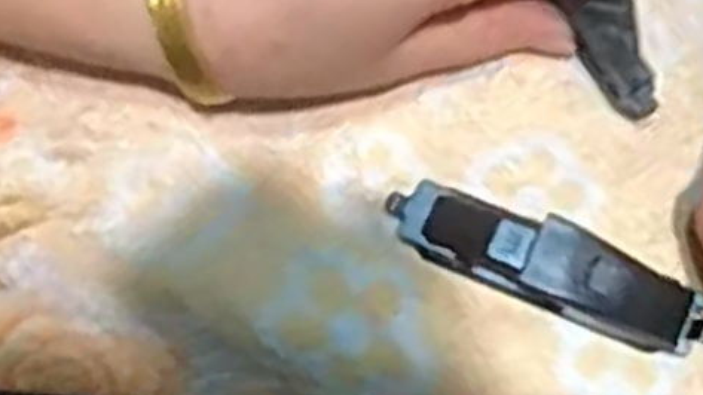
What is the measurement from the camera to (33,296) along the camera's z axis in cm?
30.3

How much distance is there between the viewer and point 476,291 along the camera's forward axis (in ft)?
0.925

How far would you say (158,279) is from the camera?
292 millimetres

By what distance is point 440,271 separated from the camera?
0.928ft

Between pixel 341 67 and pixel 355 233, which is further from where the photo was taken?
pixel 355 233

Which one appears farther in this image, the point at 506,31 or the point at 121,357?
the point at 121,357

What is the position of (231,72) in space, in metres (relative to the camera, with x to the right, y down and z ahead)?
(-0.027, -0.029, 0.255)

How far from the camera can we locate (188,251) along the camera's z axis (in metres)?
0.290

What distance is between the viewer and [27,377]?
1.041ft

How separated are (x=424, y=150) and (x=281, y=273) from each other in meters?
0.048

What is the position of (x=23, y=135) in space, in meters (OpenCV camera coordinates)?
(-0.087, -0.017, 0.303)

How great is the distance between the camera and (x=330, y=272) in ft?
0.936

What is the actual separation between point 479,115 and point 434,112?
0.039 ft

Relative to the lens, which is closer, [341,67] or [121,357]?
[341,67]

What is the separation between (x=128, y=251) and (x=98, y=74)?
0.048 m

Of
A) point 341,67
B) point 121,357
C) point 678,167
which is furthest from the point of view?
point 121,357

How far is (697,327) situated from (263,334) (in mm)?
109

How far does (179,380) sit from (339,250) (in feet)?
0.232

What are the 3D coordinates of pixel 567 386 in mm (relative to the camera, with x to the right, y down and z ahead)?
(53, 47, 274)

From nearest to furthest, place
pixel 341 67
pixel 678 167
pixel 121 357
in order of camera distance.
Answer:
pixel 341 67
pixel 678 167
pixel 121 357

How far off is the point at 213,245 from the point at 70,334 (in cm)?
5.0

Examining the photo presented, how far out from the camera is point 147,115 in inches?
11.68

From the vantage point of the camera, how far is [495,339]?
27.8 cm
